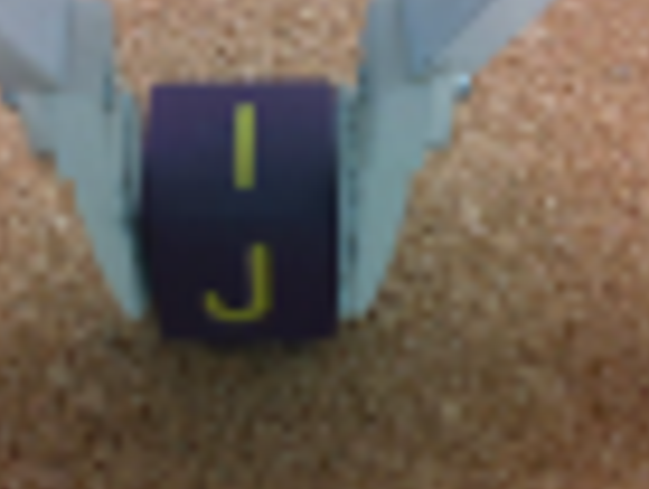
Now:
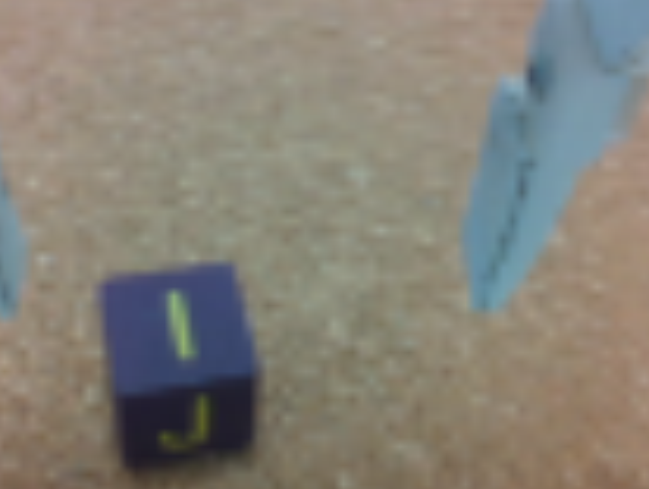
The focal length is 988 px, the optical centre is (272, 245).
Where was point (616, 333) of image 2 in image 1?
out of view
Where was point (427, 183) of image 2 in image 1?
[629, 49]
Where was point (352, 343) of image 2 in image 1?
[489, 234]
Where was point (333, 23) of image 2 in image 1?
out of view
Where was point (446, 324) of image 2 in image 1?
[625, 229]
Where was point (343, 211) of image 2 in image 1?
[507, 71]
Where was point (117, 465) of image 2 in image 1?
[156, 338]
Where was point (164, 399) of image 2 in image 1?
[215, 255]
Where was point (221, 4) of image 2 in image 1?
out of view
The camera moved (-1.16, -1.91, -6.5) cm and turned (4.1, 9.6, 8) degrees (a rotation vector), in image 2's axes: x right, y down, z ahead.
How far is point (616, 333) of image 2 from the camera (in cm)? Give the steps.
Same point in image 1: out of view, so can't triangulate
Depth ≈ 29.3 cm
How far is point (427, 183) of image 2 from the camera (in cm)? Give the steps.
Same point in image 1: (629, 49)
Lens distortion: small
With the camera's turn undone = (629, 49) rotated by (-4.1, -9.6, -8) degrees = (424, 94)
Parallax in y = 94 - 183 = -89 px
Pixels from centre = 94 - 245 = -151 px
Depth = (focal length · move down - pixels from centre · move ahead) / parallax = (988 · (-1.91) - (-151) · (-6.5)) / (-89) = (-1887.08 - 981.5) / (-89) = -2868.58 / (-89) = 32.2 cm
